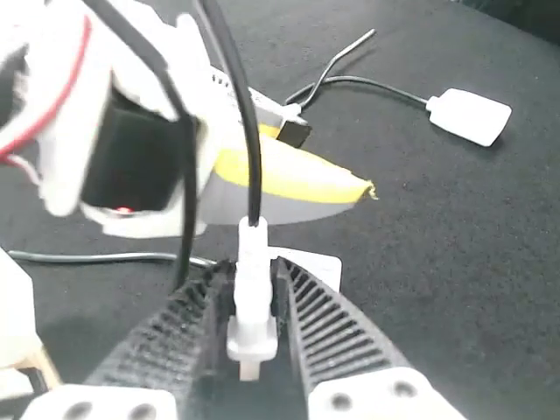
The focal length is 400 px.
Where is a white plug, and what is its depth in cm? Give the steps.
Position in the image: (465, 114)
Endpoints: (457, 135), (474, 94)
Apparent size = √((474 − 457)² + (135 − 94)²) = 44 px
True size ≈ 3.3 cm
Distance from the camera = focal length × true size / apparent size = 400 × 3.3 / 44 = 30.0 cm
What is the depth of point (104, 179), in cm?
10.1
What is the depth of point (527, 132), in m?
0.294
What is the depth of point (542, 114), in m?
0.307
